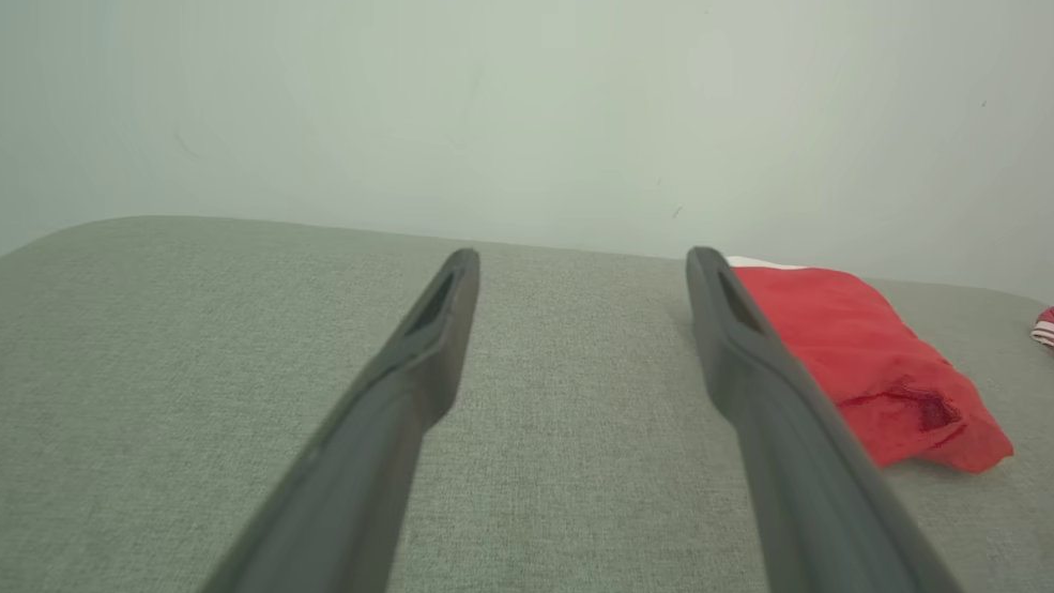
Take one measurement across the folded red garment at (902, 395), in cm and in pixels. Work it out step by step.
True size ≈ 15.8 cm
Endpoints: (805, 268), (960, 470)
Size in pixels = √((960 - 805)² + (470 - 268)²) = 255 px
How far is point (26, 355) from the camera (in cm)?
27.7
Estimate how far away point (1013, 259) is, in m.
0.77
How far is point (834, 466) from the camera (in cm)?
6.4
